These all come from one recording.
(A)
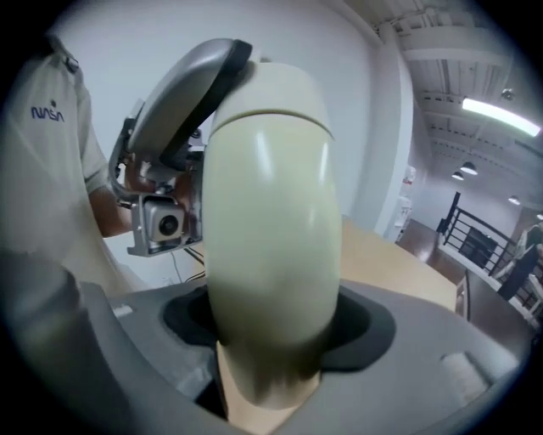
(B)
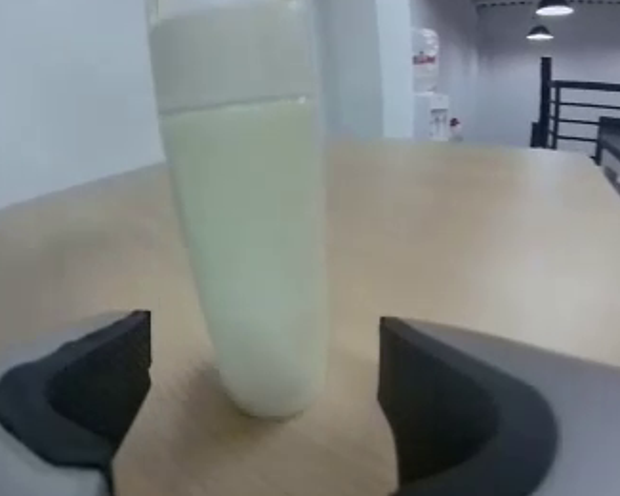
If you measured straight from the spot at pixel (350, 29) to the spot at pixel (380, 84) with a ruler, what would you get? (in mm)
305 mm
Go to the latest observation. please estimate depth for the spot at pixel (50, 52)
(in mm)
401 mm
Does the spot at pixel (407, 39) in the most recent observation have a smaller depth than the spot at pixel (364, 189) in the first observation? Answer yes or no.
no
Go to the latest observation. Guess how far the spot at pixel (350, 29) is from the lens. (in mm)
1114 mm
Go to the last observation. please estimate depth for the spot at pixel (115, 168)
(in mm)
644 mm
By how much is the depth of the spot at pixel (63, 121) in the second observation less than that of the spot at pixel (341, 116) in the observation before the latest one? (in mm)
220 mm
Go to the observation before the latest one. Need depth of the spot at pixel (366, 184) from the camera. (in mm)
1115 mm
